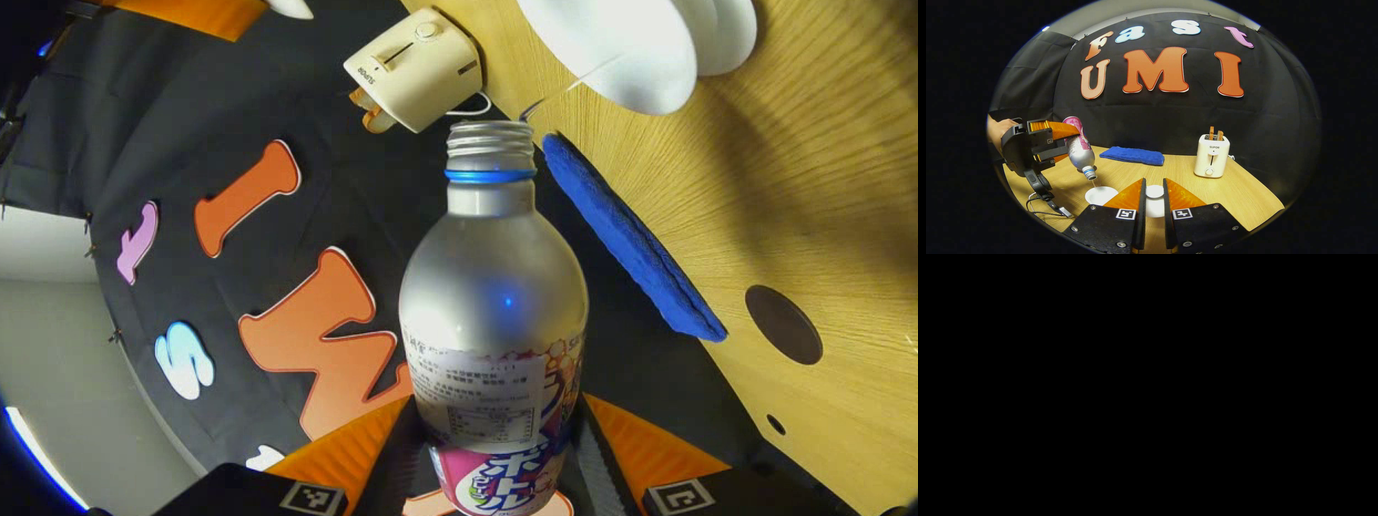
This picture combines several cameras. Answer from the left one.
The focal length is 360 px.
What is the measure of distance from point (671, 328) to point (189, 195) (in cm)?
94.6

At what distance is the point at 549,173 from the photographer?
53.8cm

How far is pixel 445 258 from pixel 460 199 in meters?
0.020

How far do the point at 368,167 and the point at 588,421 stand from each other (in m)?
0.584

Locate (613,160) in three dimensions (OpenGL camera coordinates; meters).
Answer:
(0.149, 0.108, -0.311)

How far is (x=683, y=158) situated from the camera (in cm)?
19.8

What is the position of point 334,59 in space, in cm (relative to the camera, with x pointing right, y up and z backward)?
(-23.1, 39.5, -51.3)

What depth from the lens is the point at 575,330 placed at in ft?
0.325

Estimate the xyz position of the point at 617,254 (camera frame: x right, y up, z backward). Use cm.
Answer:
(21.1, 0.6, -44.1)

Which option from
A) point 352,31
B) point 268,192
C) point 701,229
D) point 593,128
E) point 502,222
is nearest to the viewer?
point 502,222

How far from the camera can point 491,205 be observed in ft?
0.318

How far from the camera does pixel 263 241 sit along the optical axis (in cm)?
61.9

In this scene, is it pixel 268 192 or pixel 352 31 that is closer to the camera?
pixel 352 31

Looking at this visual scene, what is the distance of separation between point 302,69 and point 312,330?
522 millimetres

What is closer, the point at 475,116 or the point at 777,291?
the point at 777,291

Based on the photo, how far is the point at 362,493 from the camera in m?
0.076

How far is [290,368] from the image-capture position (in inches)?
21.81

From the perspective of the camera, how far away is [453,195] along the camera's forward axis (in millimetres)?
101

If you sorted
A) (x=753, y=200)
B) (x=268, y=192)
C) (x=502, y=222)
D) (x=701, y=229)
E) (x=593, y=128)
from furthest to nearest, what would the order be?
(x=268, y=192) → (x=593, y=128) → (x=701, y=229) → (x=753, y=200) → (x=502, y=222)

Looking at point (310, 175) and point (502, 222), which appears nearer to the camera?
point (502, 222)

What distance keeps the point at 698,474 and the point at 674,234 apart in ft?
0.933

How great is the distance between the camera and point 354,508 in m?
0.068

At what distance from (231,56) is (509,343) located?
2.477 ft
